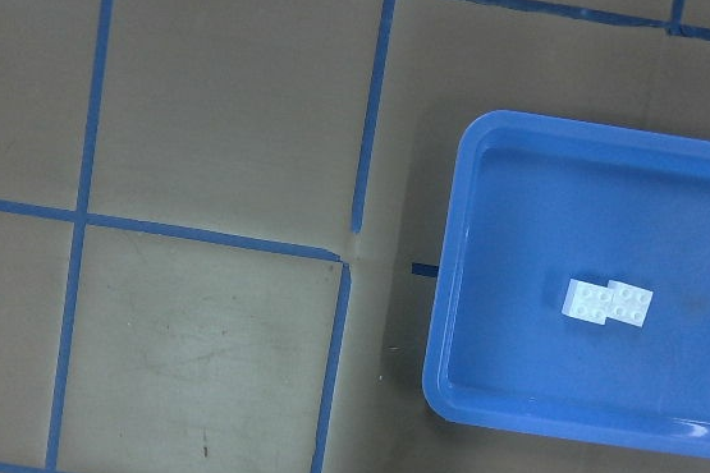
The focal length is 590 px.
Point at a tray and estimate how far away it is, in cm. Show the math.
Position in the image: (559, 200)
Opposite edges: (589, 441), (633, 131)
Apparent size = √((633 − 589)² + (441 − 131)²) = 313 px
Real size ≈ 26.3 cm
Depth = focal length × real size ÷ apparent size = 590 × 26.3 ÷ 313 = 49.6 cm
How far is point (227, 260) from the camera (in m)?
0.526
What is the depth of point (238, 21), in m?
0.510
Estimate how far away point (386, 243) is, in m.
0.524
